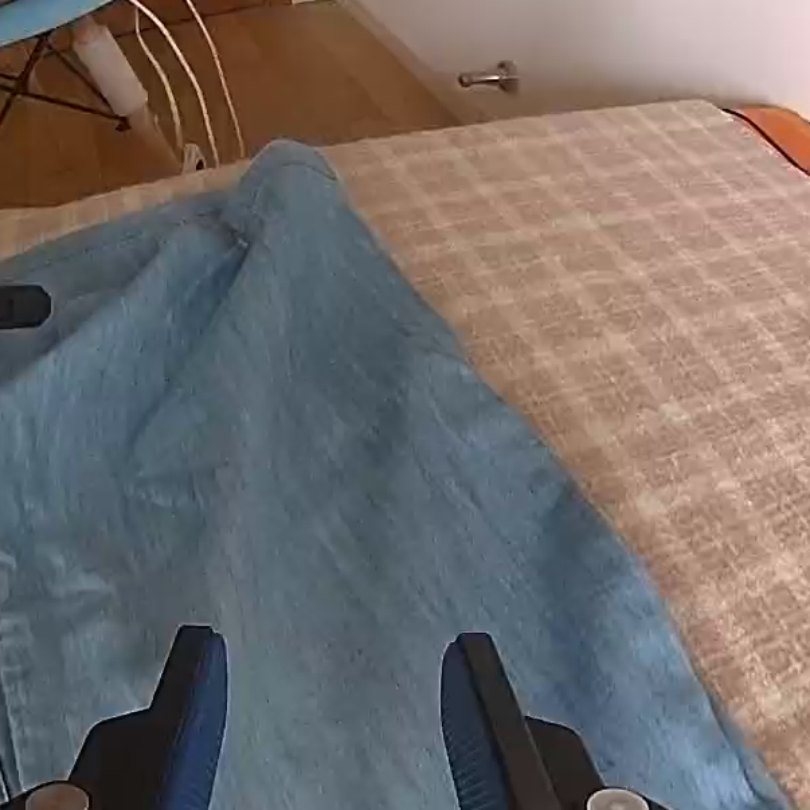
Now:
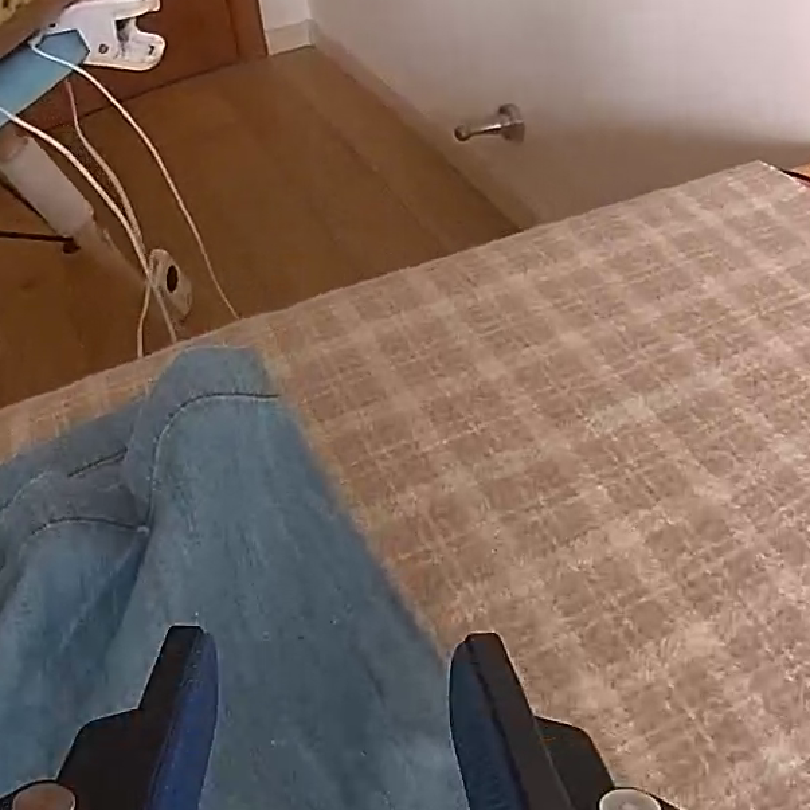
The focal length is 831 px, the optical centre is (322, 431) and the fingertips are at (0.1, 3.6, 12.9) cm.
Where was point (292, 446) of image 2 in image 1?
[346, 210]
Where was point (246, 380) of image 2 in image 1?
[317, 164]
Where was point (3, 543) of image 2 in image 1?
[123, 264]
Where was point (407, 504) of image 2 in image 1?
[424, 254]
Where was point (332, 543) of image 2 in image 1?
[374, 261]
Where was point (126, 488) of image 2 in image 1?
[228, 225]
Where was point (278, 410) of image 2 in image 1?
[337, 188]
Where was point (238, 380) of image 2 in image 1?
[312, 162]
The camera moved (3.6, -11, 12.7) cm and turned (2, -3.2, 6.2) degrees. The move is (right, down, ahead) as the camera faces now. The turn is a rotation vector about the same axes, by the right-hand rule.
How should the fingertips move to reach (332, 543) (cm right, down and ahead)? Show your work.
Same point in image 1: (374, 261)
Lens distortion: small
Without the rotation = (374, 261) rotated by (-2, 3.2, -6.2) degrees = (403, 283)
Parallax in y = 283 - 543 = -260 px
Pixels from centre = 283 - 431 = -148 px
Depth = (focal length * move down - pixels from centre * move ahead) / parallax = (831 * (-11) - (-148) * 12.7) / (-260) = (-9141 - (-1879.6)) / (-260) = -7261.4 / (-260) = 27.9 cm
Right of the camera = (x - centre x) * depth / focal length = (332 - 322) * 27.9 / 831 = 0.3 cm
Down from the camera = (y - centre y) * depth / focal length = (543 - 431) * 27.9 / 831 = 3.8 cm
Offset = (right, down, depth) - fingertips = (0.3, 3.8, 27.9) - (0.1, 3.6, 12.9) = (0.2, 0.2, 15.0) cm
Would closing now pinch that exact spot? no
